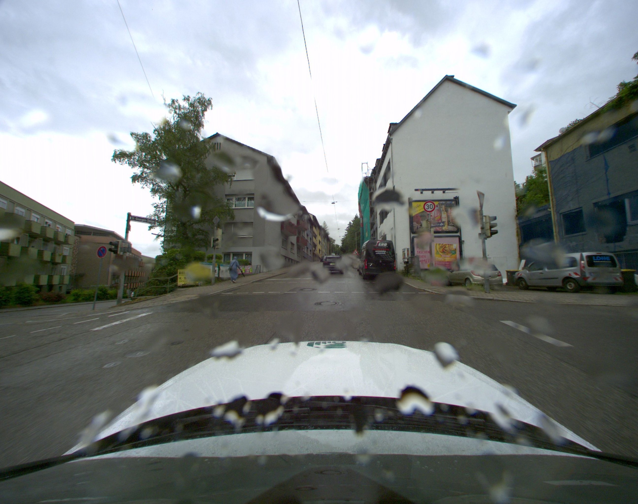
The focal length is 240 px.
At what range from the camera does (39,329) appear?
19.5 feet

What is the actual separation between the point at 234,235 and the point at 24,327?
16810 millimetres

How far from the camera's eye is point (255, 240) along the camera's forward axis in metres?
22.4

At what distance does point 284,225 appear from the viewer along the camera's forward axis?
92.9ft

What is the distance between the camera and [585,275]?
1029 cm

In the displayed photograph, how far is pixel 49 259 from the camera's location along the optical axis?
28.2 m

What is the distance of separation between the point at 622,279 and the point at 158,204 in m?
28.5

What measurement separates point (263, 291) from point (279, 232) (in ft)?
58.0

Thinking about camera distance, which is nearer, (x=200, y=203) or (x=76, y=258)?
(x=200, y=203)

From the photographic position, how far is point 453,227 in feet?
64.7

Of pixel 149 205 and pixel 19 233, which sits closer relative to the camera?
pixel 149 205

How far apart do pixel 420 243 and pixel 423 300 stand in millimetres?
12599

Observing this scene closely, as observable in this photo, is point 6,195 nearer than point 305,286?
No

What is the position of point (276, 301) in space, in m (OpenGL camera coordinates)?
(-1.57, -1.67, -7.94)

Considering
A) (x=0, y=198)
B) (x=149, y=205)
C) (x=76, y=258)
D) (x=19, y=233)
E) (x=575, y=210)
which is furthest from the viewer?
(x=76, y=258)

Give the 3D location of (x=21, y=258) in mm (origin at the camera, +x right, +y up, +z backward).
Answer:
(-30604, -794, -24178)

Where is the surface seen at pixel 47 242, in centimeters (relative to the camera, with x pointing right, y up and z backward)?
(-3528, 100, -3051)

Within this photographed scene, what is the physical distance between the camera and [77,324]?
20.6 feet

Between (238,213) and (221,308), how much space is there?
17.4m

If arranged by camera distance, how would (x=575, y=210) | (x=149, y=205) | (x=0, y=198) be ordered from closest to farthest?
1. (x=575, y=210)
2. (x=149, y=205)
3. (x=0, y=198)

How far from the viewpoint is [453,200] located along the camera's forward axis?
65.4 ft

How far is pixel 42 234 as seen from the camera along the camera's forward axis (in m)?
27.3

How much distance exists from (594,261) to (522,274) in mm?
3411
